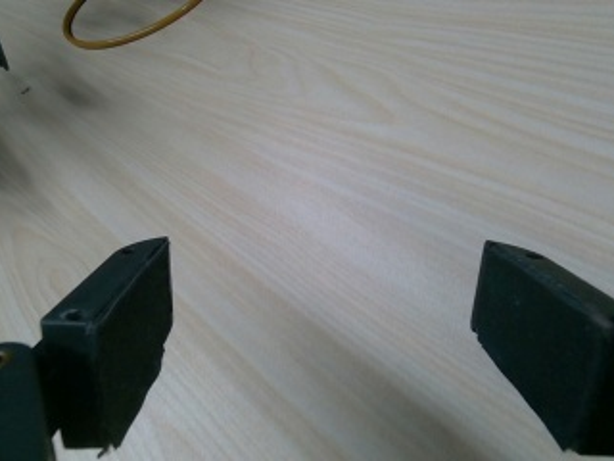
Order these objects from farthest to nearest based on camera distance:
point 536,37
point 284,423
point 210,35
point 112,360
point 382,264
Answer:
1. point 210,35
2. point 536,37
3. point 382,264
4. point 284,423
5. point 112,360

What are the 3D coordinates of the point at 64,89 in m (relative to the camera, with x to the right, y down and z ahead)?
(-0.189, -0.110, 0.312)

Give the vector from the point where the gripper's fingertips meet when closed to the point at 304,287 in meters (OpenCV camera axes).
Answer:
(-0.003, 0.016, 0.056)

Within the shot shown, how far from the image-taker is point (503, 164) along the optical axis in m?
0.178

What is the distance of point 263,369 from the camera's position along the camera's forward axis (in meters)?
0.154

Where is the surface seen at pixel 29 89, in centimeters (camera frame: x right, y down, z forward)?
(-22.7, -11.6, 32.6)

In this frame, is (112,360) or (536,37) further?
(536,37)

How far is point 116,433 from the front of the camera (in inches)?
2.64

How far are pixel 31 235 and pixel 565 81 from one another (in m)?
0.285

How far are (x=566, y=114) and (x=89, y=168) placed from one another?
254mm

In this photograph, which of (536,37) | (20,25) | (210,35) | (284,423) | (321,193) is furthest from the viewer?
(20,25)

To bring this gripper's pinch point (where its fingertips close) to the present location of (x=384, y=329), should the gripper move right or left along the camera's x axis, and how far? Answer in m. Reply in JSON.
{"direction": "right", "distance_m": 0.026}

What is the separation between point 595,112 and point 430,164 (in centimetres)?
7.0

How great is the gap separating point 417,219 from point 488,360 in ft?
0.195

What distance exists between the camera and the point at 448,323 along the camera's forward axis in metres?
0.148

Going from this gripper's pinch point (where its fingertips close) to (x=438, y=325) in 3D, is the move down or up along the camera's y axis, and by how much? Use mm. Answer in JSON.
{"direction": "down", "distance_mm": 27}

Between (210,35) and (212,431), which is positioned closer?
(212,431)

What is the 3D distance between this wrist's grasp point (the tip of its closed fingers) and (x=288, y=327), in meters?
0.058

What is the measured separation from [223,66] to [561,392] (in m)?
0.259

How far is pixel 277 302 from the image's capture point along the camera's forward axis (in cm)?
16.8

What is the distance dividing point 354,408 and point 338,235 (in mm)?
69

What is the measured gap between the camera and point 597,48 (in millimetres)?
201

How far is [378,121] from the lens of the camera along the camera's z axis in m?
0.208

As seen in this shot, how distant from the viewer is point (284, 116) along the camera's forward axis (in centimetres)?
22.8

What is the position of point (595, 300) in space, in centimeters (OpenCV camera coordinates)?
(4.7, 1.2, 7.1)

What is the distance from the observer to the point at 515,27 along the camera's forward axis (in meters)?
0.221

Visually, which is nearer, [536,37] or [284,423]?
[284,423]
